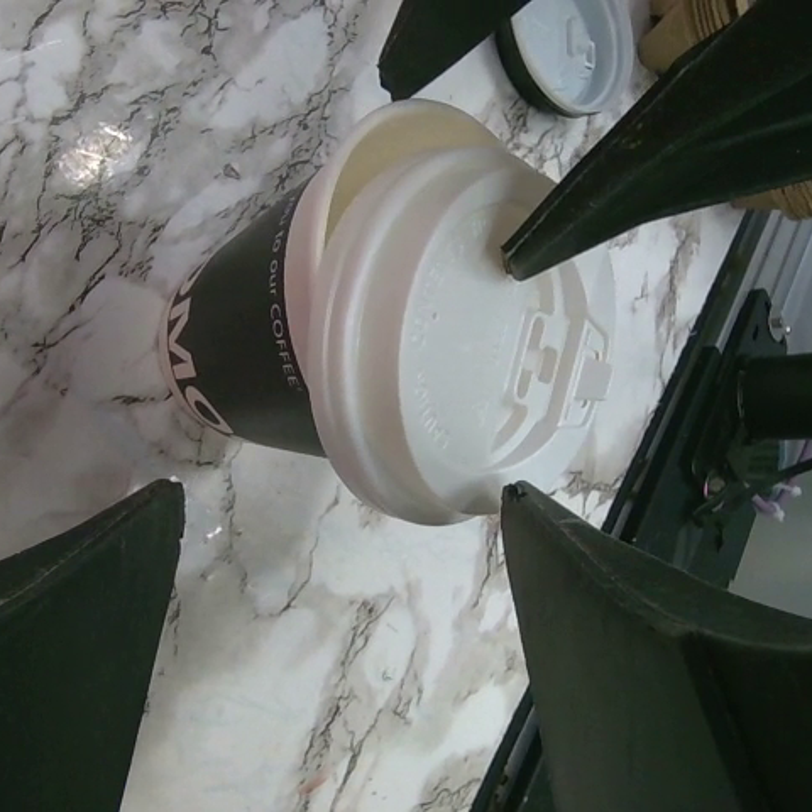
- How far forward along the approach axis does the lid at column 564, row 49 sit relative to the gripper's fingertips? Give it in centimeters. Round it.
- 30 cm.
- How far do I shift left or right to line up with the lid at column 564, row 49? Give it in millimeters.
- It's 114 mm right.
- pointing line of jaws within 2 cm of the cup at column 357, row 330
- no
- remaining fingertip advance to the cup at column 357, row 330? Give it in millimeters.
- 11 mm.
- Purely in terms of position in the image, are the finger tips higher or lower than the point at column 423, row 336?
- The finger tips are lower in the image.
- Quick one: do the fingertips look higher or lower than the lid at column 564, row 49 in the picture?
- In the picture, the fingertips appear lower than the lid at column 564, row 49.
